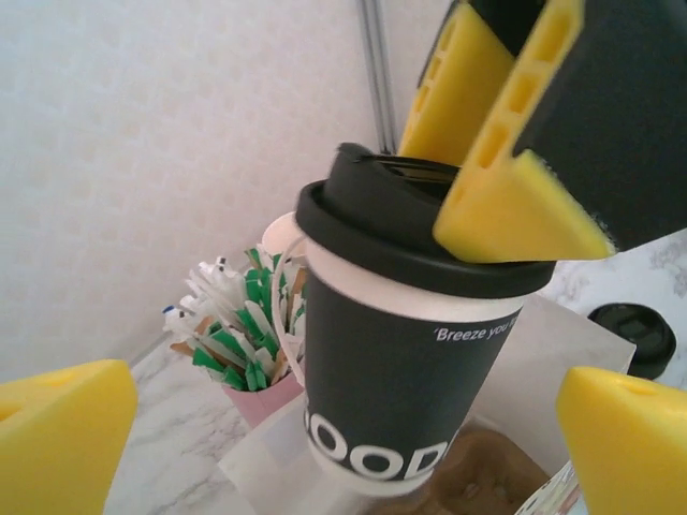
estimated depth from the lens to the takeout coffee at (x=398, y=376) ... 13.1 cm
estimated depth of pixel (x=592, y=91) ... 7.4 cm
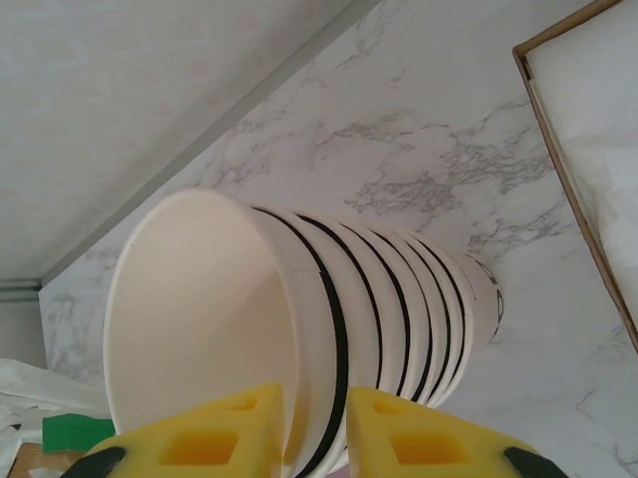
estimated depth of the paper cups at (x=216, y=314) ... 15.3 cm
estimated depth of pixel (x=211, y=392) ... 15.1 cm
